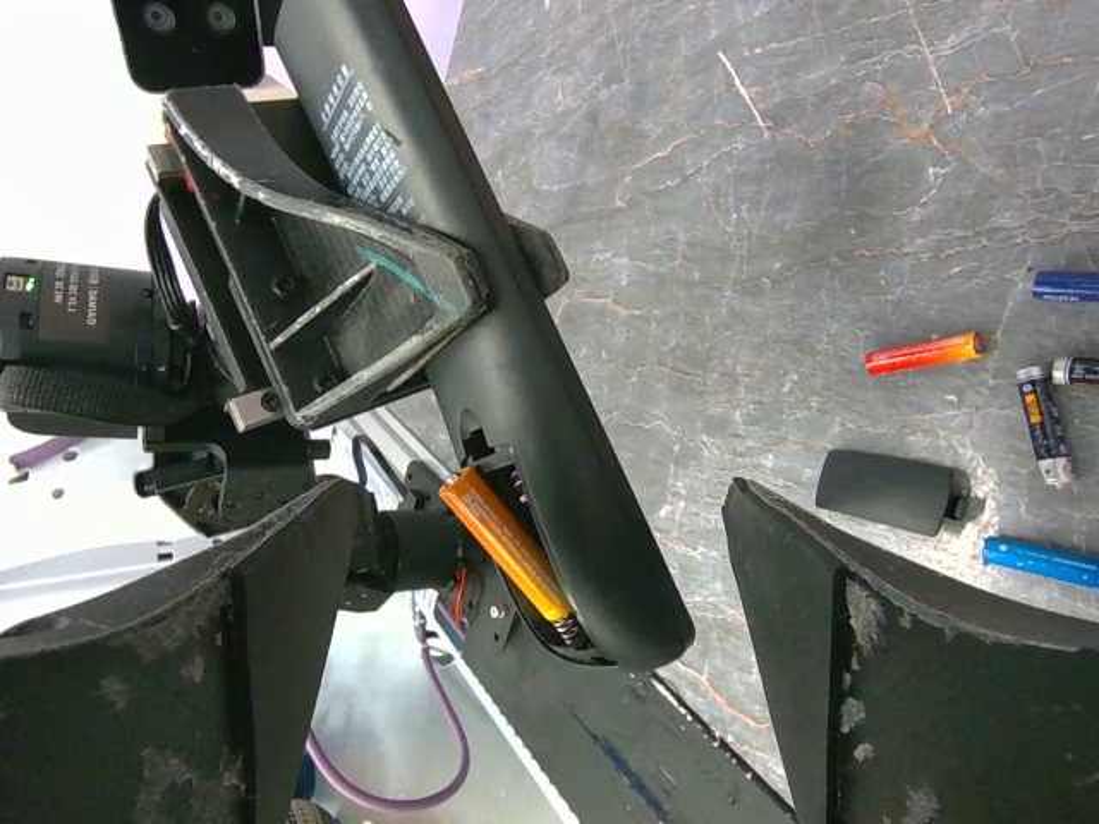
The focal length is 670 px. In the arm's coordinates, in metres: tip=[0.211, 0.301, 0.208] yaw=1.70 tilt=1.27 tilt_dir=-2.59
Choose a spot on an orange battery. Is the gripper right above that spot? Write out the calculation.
Orange battery: at (467, 493)
Spot straight below the gripper: (536, 495)
Offset right in the image ≈ -0.015 m
Offset up in the image ≈ 0.001 m
Image right, in the arm's axes = (cos(yaw), sin(yaw)) = (cos(1.70), sin(1.70)) = (-0.129, 0.992)
Image up, in the arm's axes = (-sin(yaw), cos(yaw)) = (-0.992, -0.129)
Move = offset right · image right + offset up · image up = -0.015 · (-0.129, 0.992) + 0.001 · (-0.992, -0.129) = (0.001, -0.015) m
Goal = tip + move = (0.211, 0.301) + (0.001, -0.015) = (0.212, 0.286) m
Length of the move = √(0.001² + (-0.015)²) = 0.015 m
Lined up (within 0.02 m)? 0.015 < 0.02, so yes
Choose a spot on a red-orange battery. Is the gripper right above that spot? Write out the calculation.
Red-orange battery: at (959, 347)
Spot straight below the gripper: (536, 495)
Offset right in the image ≈ 0.022 m
Offset up in the image ≈ 0.060 m
Image right, in the arm's axes = (cos(yaw), sin(yaw)) = (cos(1.70), sin(1.70)) = (-0.129, 0.992)
Image up, in the arm's axes = (-sin(yaw), cos(yaw)) = (-0.992, -0.129)
Move = offset right · image right + offset up · image up = 0.022 · (-0.129, 0.992) + 0.060 · (-0.992, -0.129) = (-0.062, 0.014) m
Goal = tip + move = (0.211, 0.301) + (-0.062, 0.014) = (0.149, 0.315) m
Length of the move = √((-0.062)² + 0.014²) = 0.064 m
Lined up (within 0.02 m)? 0.064 ≥ 0.02, so no
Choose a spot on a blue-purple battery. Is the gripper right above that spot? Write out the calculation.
Blue-purple battery: at (1070, 287)
Spot straight below the gripper: (536, 495)
Offset right in the image ≈ 0.059 m
Offset up in the image ≈ 0.072 m
Image right, in the arm's axes = (cos(yaw), sin(yaw)) = (cos(1.70), sin(1.70)) = (-0.129, 0.992)
Image up, in the arm's axes = (-sin(yaw), cos(yaw)) = (-0.992, -0.129)
Move = offset right · image right + offset up · image up = 0.059 · (-0.129, 0.992) + 0.072 · (-0.992, -0.129) = (-0.079, 0.049) m
Goal = tip + move = (0.211, 0.301) + (-0.079, 0.049) = (0.132, 0.350) m
Length of the move = √((-0.079)² + 0.049²) = 0.093 m
Lined up (within 0.02 m)? 0.093 ≥ 0.02, so no
